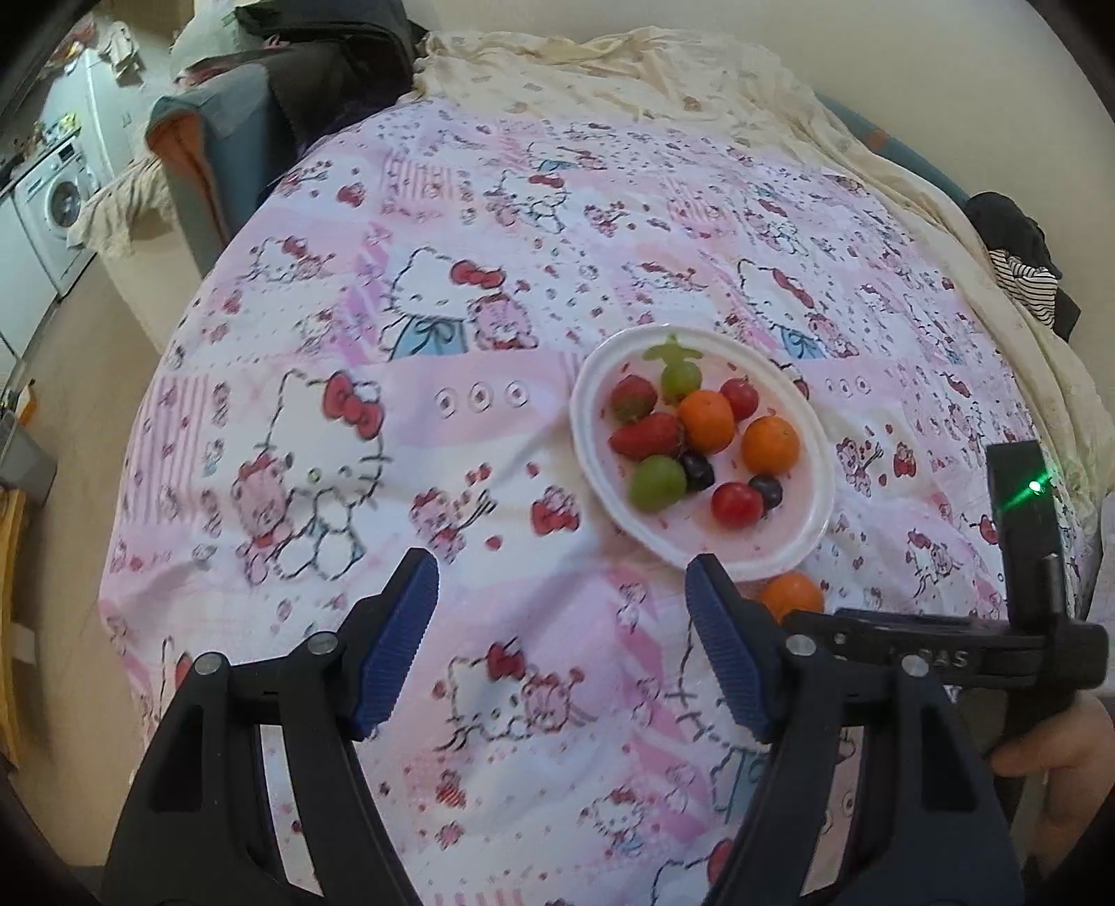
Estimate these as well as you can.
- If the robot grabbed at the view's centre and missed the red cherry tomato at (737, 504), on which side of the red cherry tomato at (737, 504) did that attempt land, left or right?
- Left
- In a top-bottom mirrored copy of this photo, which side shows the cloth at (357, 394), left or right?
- Left
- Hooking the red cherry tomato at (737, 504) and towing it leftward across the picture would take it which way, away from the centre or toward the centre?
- Toward the centre
